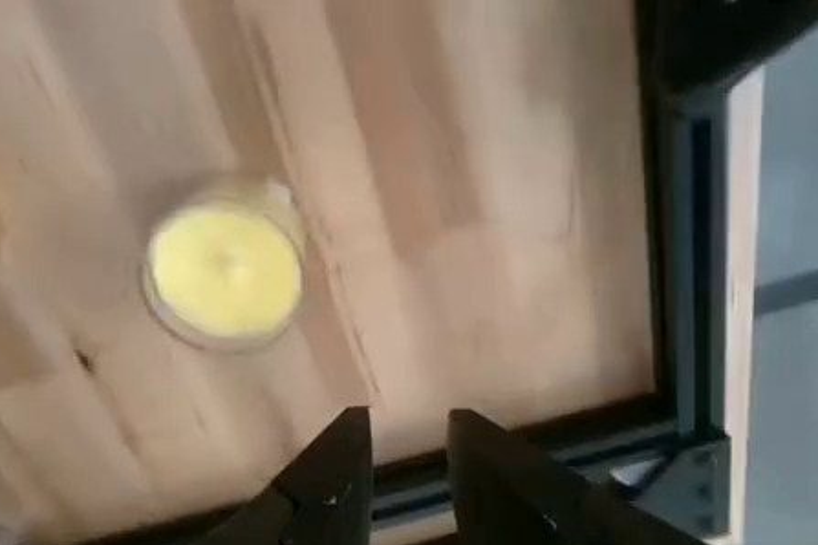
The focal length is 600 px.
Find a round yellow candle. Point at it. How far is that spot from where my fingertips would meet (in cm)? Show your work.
Where the fingertips would meet: pixel (420, 435), depth ≈ 10.9 cm
Round yellow candle: pixel (224, 255), depth ≈ 19.1 cm
Forward = object depth - fingertip depth = 19.1 - 10.9 = 8.2 cm
Right of the fingertips ≈ -5.5 cm
Down from the fingertips ≈ -4.4 cm
Straight-line distance = √(forward² + right² + down²) = √(8.2² + (-5.5)² + (-4.4)²) = 10.8 cm
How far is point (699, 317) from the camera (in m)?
0.23
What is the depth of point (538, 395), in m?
0.27
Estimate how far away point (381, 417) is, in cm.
26.4
